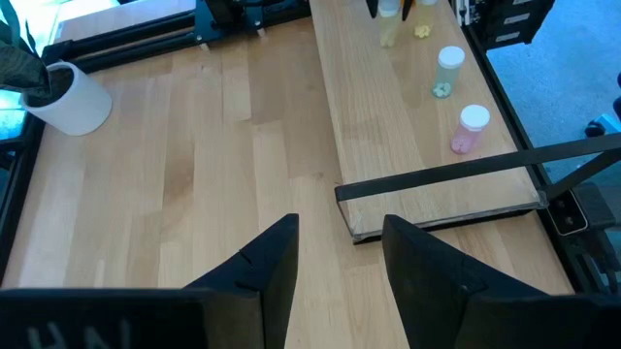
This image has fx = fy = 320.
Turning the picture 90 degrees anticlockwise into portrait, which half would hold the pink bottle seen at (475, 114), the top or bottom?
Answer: top
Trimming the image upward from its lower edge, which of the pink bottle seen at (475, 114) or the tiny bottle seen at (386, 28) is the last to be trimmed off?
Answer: the tiny bottle
